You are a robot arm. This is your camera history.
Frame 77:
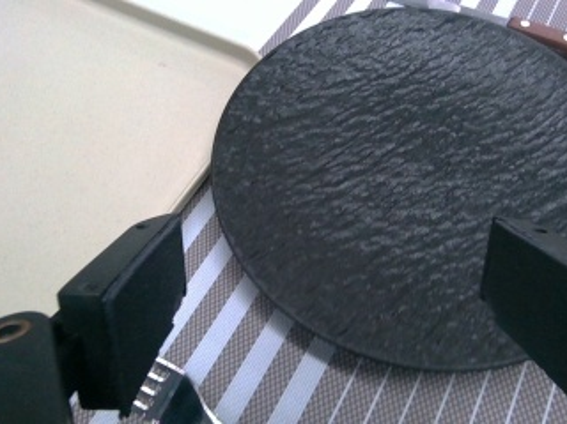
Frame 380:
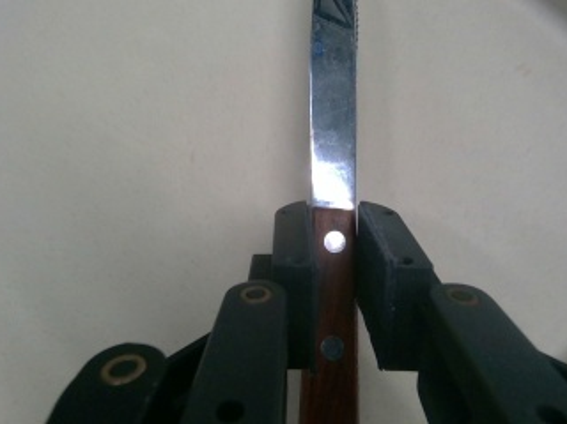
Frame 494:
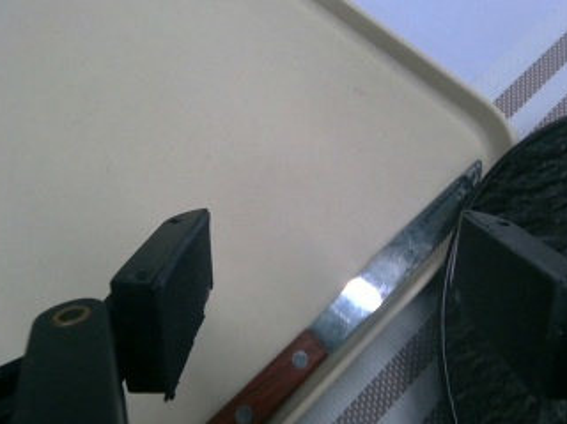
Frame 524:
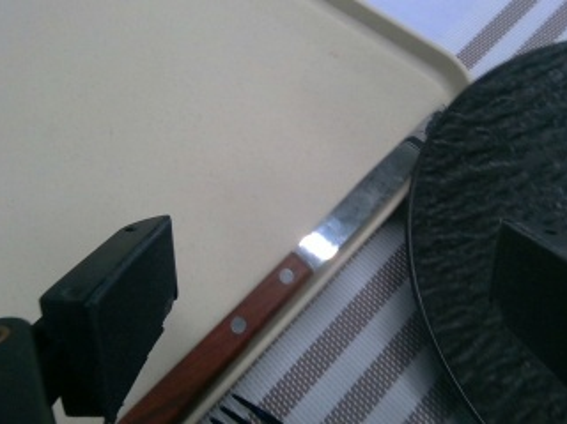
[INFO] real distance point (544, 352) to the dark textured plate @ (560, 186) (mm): 116
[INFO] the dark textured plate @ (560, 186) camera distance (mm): 162
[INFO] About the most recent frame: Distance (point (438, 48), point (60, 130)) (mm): 203
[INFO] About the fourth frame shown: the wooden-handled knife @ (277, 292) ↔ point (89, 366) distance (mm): 95
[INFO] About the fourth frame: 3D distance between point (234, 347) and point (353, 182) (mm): 90
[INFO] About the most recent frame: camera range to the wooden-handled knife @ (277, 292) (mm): 157
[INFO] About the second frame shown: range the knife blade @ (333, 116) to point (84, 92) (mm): 107
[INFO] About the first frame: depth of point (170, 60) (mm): 261
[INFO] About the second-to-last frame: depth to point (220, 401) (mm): 149
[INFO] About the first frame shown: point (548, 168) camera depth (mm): 191
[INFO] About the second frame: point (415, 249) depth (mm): 79
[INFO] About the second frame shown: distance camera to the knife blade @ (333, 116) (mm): 98
